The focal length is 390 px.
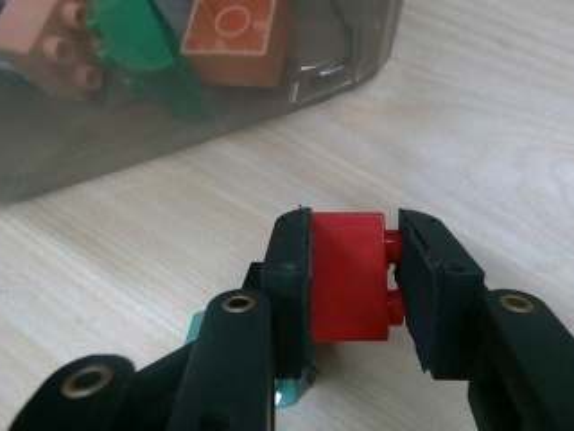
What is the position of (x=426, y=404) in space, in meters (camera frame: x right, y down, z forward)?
(0.045, 0.061, 0.121)

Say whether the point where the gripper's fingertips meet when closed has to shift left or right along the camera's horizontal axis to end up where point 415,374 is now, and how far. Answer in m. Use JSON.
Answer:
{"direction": "right", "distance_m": 0.023}

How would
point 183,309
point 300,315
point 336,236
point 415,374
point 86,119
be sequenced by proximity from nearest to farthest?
point 300,315 → point 336,236 → point 415,374 → point 183,309 → point 86,119

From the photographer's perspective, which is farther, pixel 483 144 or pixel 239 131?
pixel 239 131

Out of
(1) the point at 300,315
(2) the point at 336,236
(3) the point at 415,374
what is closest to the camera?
(1) the point at 300,315

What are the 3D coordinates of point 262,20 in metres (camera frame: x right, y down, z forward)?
(-0.008, -0.071, 0.142)

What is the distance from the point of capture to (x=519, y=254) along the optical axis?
0.420 ft

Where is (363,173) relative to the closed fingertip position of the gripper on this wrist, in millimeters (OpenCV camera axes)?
(10, -23, 36)

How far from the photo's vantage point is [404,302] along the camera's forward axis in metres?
0.092

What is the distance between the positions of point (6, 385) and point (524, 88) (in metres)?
0.225

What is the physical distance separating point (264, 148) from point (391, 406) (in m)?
0.105

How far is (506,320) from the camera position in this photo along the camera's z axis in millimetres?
62

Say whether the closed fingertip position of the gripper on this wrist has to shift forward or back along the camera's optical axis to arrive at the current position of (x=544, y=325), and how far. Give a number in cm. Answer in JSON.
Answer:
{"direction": "back", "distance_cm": 5.1}

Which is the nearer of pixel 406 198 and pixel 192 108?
pixel 406 198

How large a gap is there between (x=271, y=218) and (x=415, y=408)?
0.082 metres

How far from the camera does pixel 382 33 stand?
159 mm

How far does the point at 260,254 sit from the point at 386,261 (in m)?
0.058

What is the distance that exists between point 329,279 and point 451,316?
0.031 metres

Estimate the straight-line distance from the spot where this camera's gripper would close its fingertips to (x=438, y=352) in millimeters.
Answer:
43

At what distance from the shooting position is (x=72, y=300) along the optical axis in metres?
0.156

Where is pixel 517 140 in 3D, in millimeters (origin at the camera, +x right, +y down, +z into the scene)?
(87, -28, 139)

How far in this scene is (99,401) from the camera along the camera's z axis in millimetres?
55

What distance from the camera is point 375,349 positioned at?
12.9 cm

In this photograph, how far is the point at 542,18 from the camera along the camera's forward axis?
0.151m

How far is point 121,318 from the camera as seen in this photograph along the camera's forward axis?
0.493ft

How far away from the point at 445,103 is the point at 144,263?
0.436ft

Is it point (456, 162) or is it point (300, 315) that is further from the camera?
point (456, 162)
